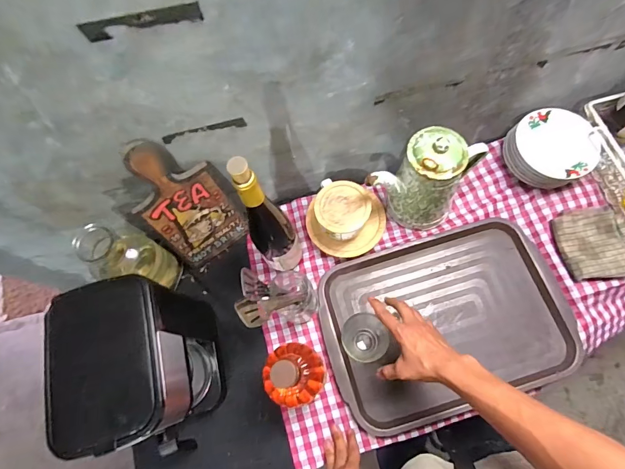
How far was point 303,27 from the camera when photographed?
421mm

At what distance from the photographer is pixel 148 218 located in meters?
0.606

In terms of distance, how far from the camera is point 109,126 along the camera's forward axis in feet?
1.611

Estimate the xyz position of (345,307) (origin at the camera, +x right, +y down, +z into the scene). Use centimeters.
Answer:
(6.4, 13.8, 68.7)

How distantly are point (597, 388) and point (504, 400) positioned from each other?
1181 mm

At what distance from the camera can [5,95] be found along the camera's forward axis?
420mm

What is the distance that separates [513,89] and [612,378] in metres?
1.156

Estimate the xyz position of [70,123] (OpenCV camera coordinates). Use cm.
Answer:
(-30.5, -14.1, 47.2)

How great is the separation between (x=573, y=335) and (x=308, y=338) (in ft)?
1.548

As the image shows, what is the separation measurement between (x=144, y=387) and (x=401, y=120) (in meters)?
0.560

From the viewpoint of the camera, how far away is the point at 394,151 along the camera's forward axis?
703 mm

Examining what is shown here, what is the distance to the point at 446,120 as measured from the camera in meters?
0.667

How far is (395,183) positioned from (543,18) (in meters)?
0.305

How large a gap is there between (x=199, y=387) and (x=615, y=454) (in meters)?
0.542

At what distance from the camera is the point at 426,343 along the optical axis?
1.644ft

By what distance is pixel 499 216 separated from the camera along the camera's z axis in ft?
2.338

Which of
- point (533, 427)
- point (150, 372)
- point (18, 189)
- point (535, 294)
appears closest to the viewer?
point (533, 427)

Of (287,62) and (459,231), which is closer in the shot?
(287,62)

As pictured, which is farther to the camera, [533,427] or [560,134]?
[560,134]

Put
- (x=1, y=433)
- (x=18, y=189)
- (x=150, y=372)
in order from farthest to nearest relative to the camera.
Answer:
(x=1, y=433) > (x=18, y=189) > (x=150, y=372)

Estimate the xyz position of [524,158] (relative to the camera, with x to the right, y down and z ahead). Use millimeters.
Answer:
(393, -140, 654)

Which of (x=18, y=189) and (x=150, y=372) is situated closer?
(x=150, y=372)

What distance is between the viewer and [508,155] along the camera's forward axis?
68.8 centimetres
